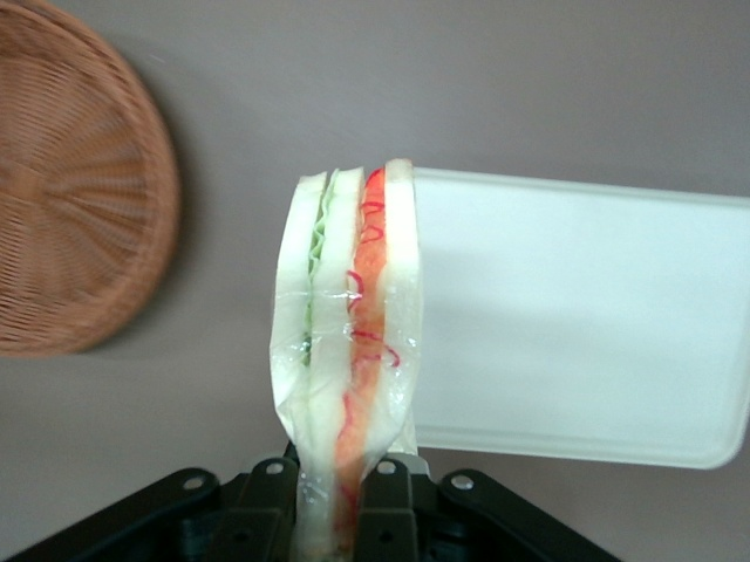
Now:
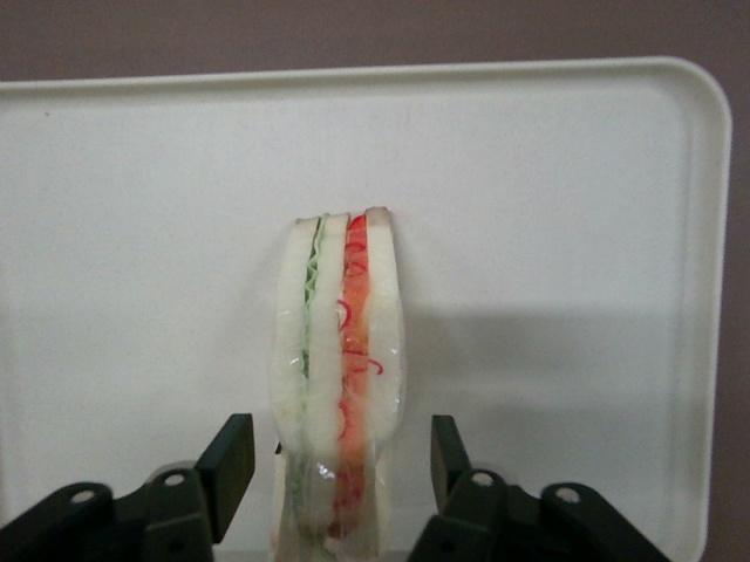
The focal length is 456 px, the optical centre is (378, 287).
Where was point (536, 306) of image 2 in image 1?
[673, 317]
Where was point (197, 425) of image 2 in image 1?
[484, 360]
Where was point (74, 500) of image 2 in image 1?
on the gripper
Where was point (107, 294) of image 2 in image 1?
[450, 285]
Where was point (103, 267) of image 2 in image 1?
[451, 270]
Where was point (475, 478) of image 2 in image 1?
on the gripper
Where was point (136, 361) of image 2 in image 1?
[458, 322]
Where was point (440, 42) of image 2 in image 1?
[652, 177]
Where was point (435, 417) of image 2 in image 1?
on the gripper
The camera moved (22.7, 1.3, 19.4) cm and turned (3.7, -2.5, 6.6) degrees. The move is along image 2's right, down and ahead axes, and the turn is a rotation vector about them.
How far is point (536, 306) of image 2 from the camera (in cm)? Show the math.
Match in image 1: (673, 317)
Lens distortion: small
Corrected for the turn = (673, 317) rotated by (-3.7, 2.5, -6.6) degrees = (707, 311)
Disparity in x = 707 - 536 = 171 px
Pixels from centre = 707 - 378 = 329 px
Depth = (focal length * move right - pixels from centre * move ahead) / disparity = (456 * 22.7 - 329 * 19.4) / 171 = (10351.2 - 6382.6) / 171 = 3968.6 / 171 = 23.2 cm
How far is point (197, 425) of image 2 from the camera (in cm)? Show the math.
Match in image 1: (484, 360)
Lens distortion: small
Corrected for the turn = (484, 360) rotated by (-3.7, 2.5, -6.6) degrees = (516, 377)
Disparity in x = 516 - 197 = 319 px
Pixels from centre = 516 - 378 = 138 px
Depth = (focal length * move right - pixels from centre * move ahead) / disparity = (456 * 22.7 - 138 * 19.4) / 319 = (10351.2 - 2677.2) / 319 = 7674 / 319 = 24.1 cm
